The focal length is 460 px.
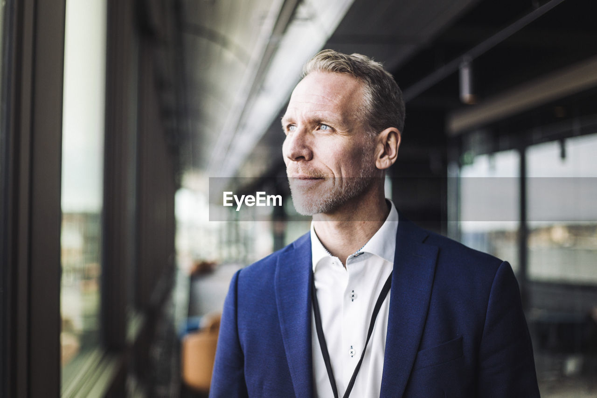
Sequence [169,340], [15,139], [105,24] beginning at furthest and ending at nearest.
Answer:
[169,340] → [105,24] → [15,139]

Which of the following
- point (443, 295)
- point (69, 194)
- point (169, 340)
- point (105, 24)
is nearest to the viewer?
point (443, 295)

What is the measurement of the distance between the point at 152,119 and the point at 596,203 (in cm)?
509

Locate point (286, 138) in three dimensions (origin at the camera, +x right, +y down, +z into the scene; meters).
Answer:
(-0.03, -0.15, 1.12)

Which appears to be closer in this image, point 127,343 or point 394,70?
point 394,70

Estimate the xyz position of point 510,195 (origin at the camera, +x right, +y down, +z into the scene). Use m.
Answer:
(2.25, -0.04, 4.88)

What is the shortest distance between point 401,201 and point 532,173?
14.4 feet

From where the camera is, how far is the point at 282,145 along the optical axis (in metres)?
1.16

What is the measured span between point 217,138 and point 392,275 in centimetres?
115

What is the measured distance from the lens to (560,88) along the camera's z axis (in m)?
4.51

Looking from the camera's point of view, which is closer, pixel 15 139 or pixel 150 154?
pixel 15 139

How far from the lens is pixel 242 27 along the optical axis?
3.50 metres

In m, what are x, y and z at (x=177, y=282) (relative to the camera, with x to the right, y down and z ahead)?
(-1.71, 1.17, 6.46)

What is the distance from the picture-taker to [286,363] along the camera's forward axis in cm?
113

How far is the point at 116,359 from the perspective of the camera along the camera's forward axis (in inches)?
122

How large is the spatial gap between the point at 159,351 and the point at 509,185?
427 cm

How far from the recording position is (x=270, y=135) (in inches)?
50.8

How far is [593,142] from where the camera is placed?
3666mm

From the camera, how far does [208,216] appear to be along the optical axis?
3.90 ft

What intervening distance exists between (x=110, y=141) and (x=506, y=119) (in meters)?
4.73

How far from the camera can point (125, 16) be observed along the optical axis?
11.2 feet

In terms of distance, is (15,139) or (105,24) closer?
(15,139)

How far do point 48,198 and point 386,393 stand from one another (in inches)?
50.2
